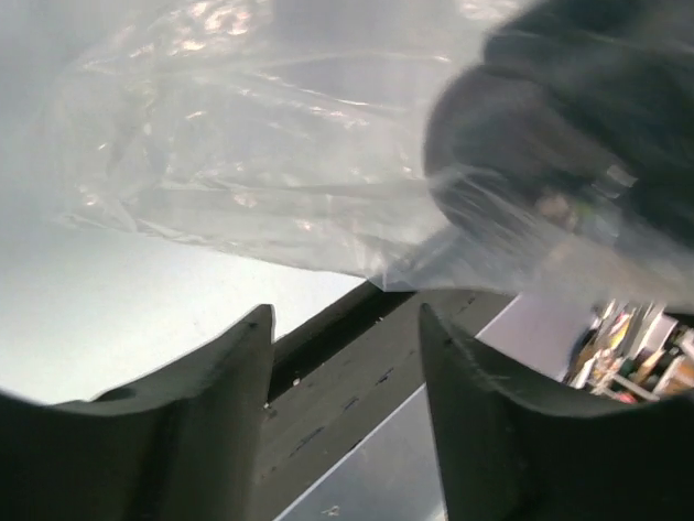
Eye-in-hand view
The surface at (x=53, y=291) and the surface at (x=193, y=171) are 6.8 centimeters apart.
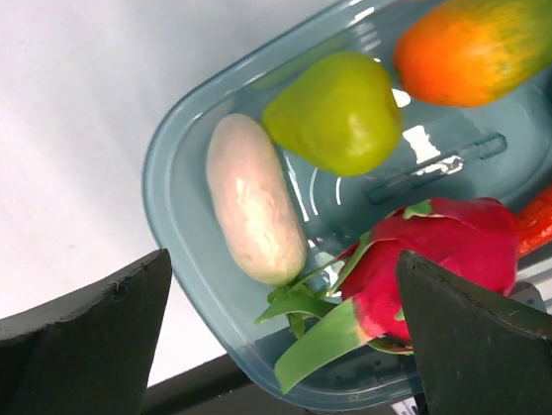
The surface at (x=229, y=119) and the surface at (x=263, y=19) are 8.2 centimeters apart.
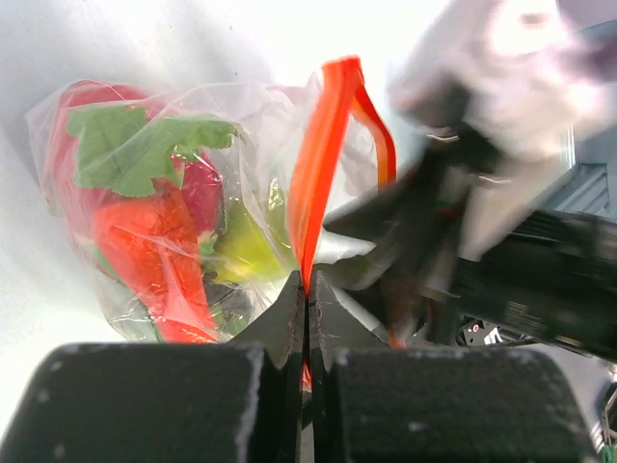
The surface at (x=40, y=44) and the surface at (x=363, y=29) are 25.3 centimeters apart.
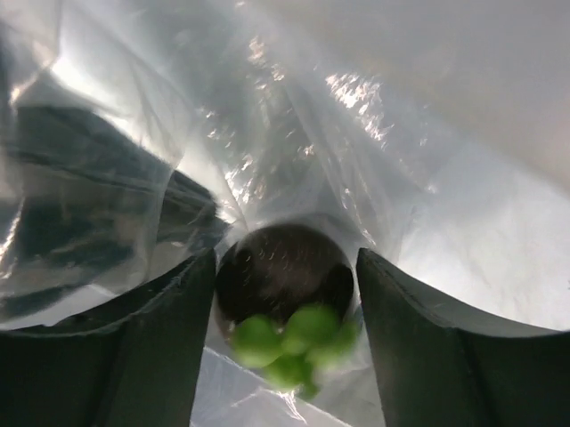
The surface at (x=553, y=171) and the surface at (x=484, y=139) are 2.5 centimeters apart.
